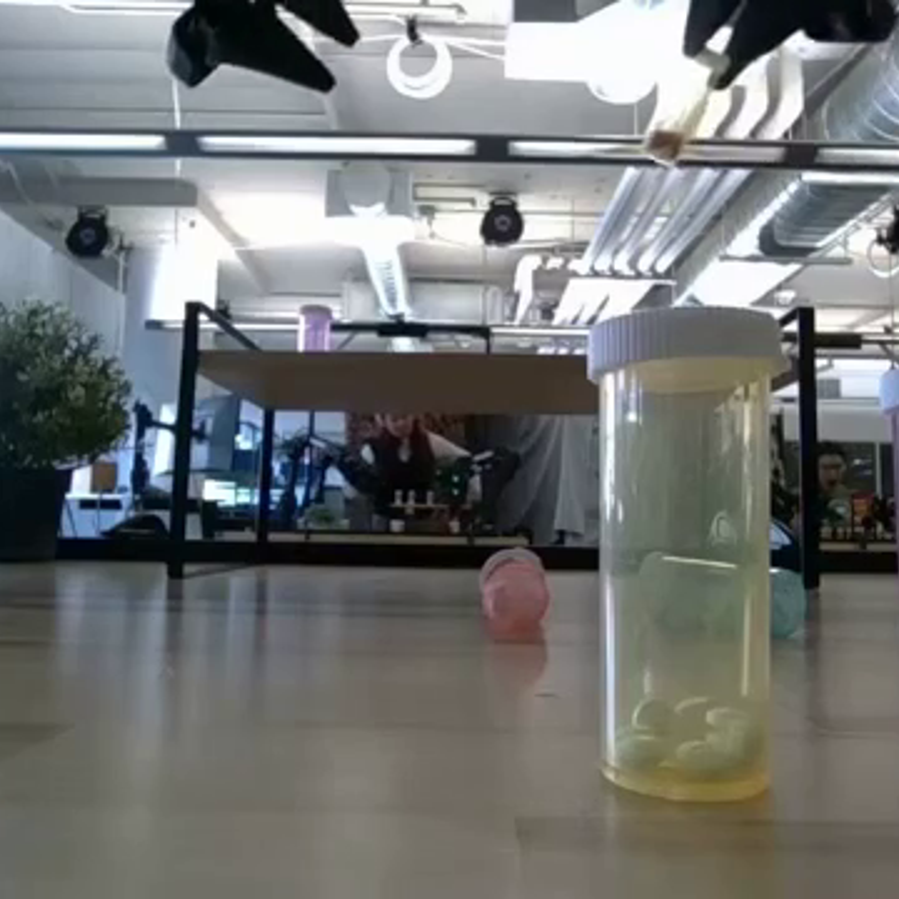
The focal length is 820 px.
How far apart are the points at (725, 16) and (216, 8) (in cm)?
30.8
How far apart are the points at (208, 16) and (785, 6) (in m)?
0.34
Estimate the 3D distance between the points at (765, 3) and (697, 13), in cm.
4.7
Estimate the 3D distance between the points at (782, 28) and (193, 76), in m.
0.36
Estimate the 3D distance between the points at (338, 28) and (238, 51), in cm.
7.2
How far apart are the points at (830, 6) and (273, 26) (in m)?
0.33
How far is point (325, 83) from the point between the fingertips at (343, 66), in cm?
2.2
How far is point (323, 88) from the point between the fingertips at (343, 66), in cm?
2.2
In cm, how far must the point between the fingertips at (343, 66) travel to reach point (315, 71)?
2.5
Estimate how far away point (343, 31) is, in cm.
47.2
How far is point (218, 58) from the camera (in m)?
0.51
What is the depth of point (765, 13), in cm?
44.4
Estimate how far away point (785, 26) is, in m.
0.44
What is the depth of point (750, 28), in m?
0.45
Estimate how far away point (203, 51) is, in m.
0.55
